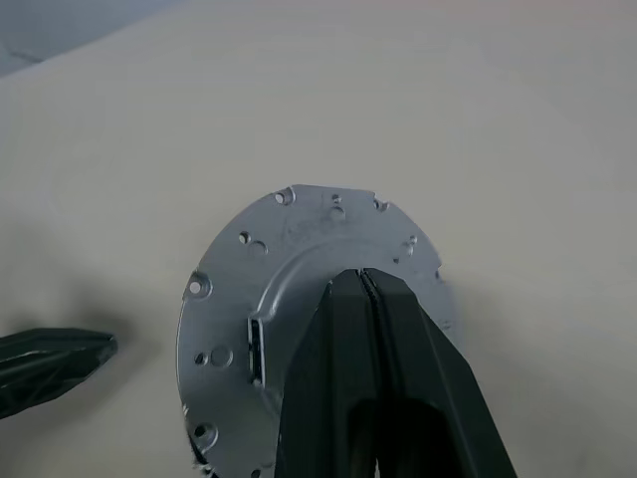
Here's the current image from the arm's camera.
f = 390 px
[request] Report the depth value at the surface at (40, 338).
[reply] 0.16 m
[request] Report the depth value at the surface at (292, 316).
[reply] 0.10 m
[request] Report the depth value at the surface at (277, 237).
[reply] 0.10 m
[request] Report the depth value at the surface at (302, 370).
[reply] 0.06 m
[request] Report the depth value at the surface at (344, 328).
[reply] 0.07 m
[request] Report the depth value at the surface at (55, 375).
[reply] 0.16 m
[request] does the surface at (98, 374) sit further than 0.42 m away from the lens
[reply] no
[request] What's the distance between the surface at (98, 374) and the surface at (55, 375)?
[reply] 0.04 m
